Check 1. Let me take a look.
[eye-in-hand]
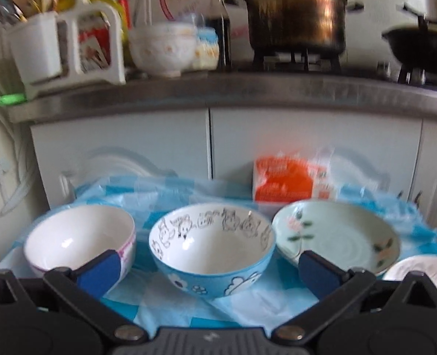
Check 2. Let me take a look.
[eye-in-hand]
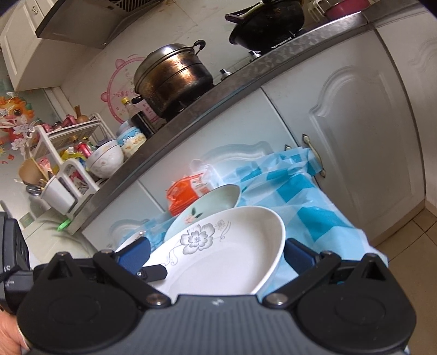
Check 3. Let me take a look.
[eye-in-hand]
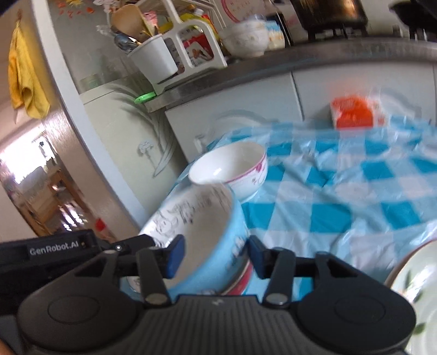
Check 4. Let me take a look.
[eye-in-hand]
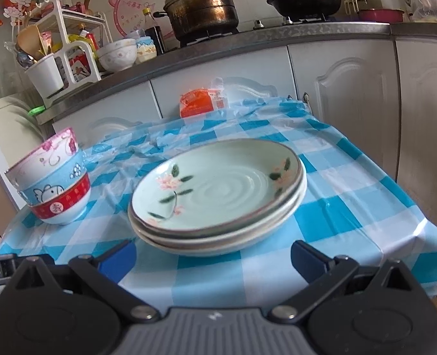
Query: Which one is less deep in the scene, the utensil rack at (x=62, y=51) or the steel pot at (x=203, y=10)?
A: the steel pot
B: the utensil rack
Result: B
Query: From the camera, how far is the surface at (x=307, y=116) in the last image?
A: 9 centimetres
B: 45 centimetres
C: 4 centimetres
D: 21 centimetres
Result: B
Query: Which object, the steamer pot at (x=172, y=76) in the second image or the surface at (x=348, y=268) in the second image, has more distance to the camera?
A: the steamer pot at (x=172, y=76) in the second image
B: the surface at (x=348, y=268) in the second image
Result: A
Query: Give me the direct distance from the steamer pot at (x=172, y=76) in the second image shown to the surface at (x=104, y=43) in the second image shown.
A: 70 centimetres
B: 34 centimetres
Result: A
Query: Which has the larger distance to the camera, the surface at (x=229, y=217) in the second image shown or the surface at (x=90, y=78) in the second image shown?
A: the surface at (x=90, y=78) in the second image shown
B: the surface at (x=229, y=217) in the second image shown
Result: A
